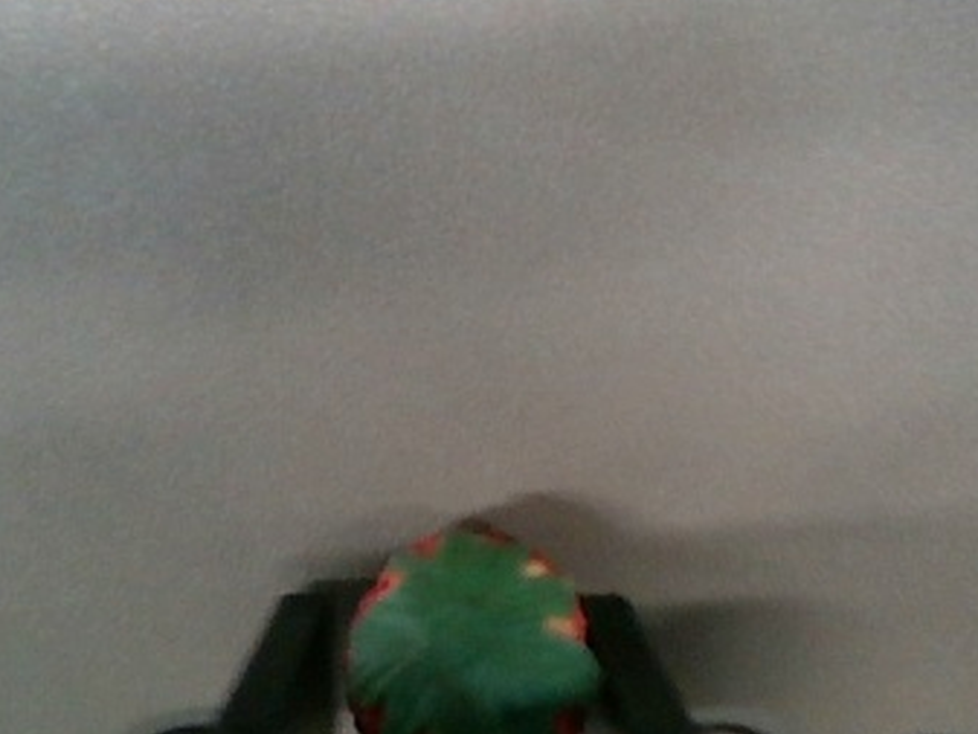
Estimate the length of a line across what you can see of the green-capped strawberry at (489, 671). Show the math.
Actual size ~ 3.0 cm
Edges: (357, 606), (583, 718)
Size in pixels = sqrt((583 - 357)**2 + (718 - 606)**2) = 252 px
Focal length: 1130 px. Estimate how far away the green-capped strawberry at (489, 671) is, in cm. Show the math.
Distance from the camera = focal length * actual size / size in pixels = 1130 * 3.0 / 252 = 13.5 cm
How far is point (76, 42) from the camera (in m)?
0.14
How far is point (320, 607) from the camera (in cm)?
15.2
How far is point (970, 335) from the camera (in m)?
0.13
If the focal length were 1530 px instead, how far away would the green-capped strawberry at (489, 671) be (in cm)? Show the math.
Distance from the camera = focal length * actual size / size in pixels = 1530 * 3.0 / 252 = 18.2 cm
